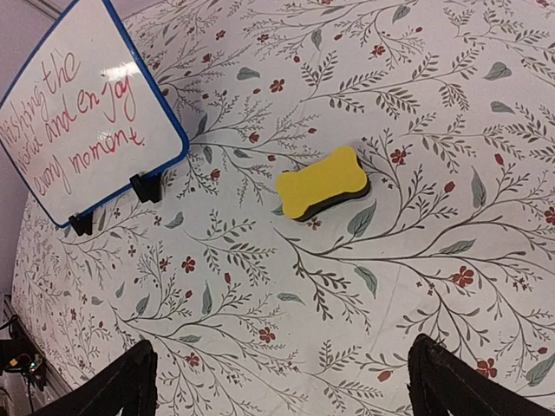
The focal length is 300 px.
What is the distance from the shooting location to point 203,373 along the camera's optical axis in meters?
0.25

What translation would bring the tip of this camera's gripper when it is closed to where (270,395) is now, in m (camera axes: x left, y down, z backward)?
(0.009, 0.110, -0.126)

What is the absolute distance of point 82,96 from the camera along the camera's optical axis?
0.835 ft

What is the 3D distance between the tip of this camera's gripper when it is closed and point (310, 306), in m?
0.14

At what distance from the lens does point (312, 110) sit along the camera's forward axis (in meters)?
0.26

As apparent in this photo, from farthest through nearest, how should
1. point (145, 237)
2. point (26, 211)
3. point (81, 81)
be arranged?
point (26, 211), point (145, 237), point (81, 81)

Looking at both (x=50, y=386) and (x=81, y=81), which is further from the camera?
(x=50, y=386)

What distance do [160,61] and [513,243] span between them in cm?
48.0

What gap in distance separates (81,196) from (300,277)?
0.30 metres

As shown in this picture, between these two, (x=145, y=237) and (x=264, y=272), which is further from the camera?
(x=145, y=237)

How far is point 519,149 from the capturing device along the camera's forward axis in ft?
0.59

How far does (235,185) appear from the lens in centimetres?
27.7

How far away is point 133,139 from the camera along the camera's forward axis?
276 mm

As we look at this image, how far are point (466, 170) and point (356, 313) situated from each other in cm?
13.9

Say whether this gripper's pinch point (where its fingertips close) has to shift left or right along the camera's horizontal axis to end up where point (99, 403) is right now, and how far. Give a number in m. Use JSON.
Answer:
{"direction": "left", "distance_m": 0.048}

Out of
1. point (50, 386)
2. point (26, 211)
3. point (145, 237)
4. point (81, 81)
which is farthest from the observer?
point (26, 211)

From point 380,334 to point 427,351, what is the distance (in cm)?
13.5

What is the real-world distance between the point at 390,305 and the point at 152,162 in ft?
0.86

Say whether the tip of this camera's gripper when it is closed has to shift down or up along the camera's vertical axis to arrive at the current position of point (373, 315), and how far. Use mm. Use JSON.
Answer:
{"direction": "down", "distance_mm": 29}

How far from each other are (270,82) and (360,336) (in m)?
0.25

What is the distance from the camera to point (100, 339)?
1.043 ft

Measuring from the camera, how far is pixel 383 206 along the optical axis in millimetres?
219

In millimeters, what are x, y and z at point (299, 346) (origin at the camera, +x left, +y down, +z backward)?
(-17, 113, -220)

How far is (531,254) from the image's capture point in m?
0.16

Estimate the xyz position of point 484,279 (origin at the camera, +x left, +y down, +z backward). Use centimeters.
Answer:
(-15.0, 5.3, -17.5)

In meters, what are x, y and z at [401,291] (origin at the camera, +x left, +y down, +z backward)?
(-0.090, 0.063, -0.199)

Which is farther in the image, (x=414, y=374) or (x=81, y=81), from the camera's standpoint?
(x=81, y=81)
